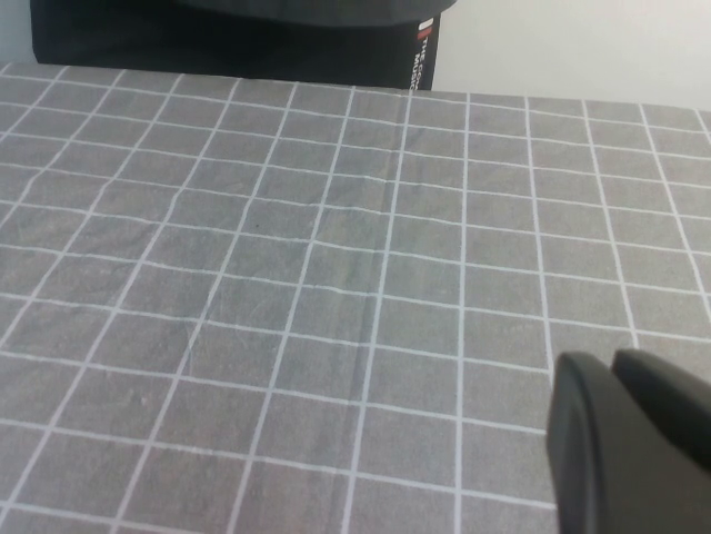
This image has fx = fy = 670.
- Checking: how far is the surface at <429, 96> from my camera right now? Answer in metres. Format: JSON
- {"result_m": 0.639}
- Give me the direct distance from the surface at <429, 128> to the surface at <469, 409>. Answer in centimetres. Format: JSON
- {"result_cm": 30.7}
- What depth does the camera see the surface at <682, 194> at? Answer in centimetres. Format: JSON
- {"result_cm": 54.0}
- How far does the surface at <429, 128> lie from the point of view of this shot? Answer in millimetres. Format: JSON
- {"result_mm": 597}
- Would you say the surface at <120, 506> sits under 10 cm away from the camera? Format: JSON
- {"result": false}
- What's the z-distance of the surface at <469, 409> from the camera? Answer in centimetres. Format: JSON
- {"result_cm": 36.9}
